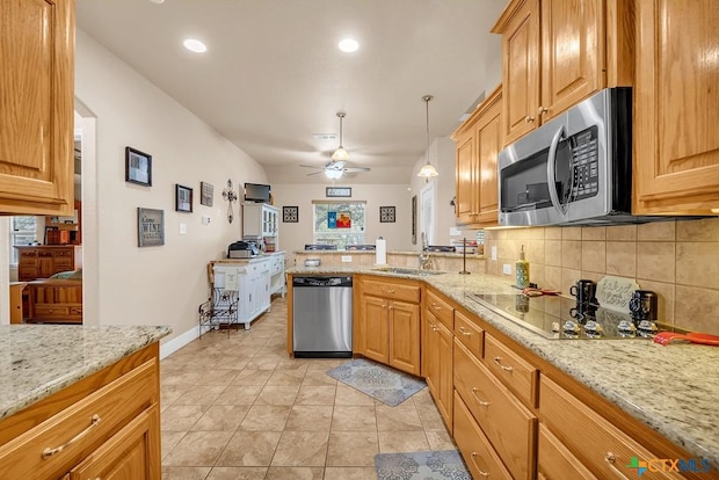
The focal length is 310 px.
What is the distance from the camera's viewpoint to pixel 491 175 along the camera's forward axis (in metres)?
2.11

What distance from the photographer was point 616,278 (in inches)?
54.2

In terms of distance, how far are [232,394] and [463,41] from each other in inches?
132

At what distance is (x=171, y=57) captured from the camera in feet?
8.71

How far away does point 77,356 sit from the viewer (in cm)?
87

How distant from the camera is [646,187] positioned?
3.12ft

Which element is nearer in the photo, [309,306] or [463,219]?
[463,219]

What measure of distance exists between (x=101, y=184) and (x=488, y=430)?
10.2ft

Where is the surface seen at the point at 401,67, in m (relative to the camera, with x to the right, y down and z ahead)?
(0.39, -1.58, 2.88)

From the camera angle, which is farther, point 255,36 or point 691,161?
point 255,36

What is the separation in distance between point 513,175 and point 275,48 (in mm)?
2141

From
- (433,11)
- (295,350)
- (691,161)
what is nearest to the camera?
(691,161)

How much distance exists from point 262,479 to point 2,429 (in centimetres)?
129

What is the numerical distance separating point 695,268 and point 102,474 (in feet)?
6.35

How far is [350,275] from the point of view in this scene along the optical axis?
3084 millimetres

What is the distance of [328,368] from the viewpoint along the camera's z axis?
9.56 ft

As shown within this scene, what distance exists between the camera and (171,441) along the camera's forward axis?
6.08 feet

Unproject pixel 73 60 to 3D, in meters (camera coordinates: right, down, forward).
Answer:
(-1.04, -0.65, 1.12)

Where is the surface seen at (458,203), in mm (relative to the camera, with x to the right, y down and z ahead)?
(838, -308, 2648)

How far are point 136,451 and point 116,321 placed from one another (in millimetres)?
2028

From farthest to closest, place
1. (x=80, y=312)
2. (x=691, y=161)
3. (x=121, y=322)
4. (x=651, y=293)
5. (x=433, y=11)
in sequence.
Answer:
1. (x=80, y=312)
2. (x=121, y=322)
3. (x=433, y=11)
4. (x=651, y=293)
5. (x=691, y=161)

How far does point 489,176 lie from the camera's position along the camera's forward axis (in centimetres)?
212
